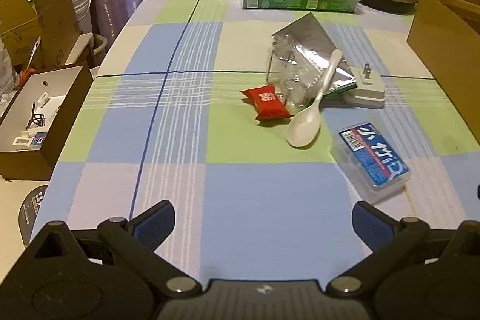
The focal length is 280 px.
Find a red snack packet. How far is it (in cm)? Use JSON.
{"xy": [267, 103], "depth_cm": 33.4}
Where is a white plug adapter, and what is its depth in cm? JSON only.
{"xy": [367, 87], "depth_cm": 36.0}
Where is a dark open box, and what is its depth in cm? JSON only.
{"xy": [35, 118], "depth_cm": 63.6}
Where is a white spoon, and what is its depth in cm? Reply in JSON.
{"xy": [309, 114], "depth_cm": 32.2}
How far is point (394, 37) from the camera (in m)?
0.53
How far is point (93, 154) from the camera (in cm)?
29.4
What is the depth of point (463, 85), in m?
0.36
